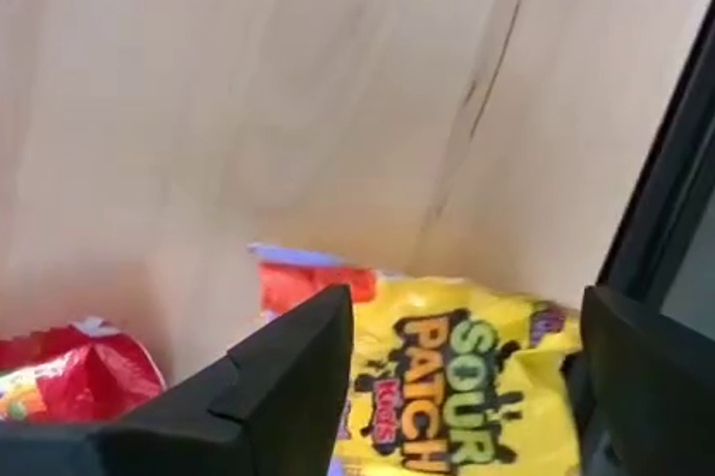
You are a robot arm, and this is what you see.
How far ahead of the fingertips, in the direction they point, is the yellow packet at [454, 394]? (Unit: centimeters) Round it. 2
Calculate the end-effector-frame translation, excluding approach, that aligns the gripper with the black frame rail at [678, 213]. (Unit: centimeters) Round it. 6 to the right, then 0 up
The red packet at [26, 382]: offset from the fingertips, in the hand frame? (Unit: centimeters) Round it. 10 to the left, then 2 down, then 1 forward
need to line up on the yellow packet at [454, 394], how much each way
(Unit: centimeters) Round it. 0 to the left, then 3 down
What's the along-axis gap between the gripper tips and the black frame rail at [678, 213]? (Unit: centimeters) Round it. 5
